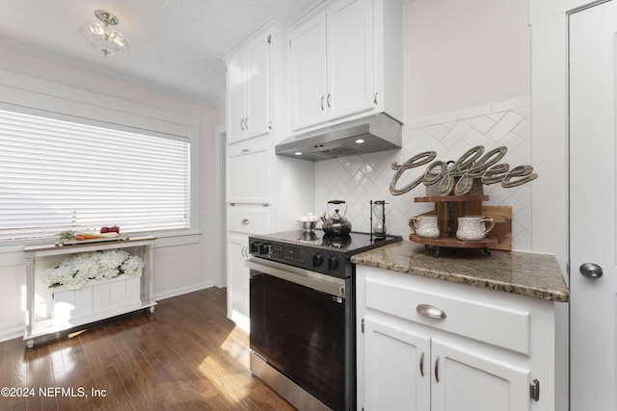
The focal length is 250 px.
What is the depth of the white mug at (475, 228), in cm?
115.0
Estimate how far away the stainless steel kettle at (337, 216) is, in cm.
176.5
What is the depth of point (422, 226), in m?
1.251
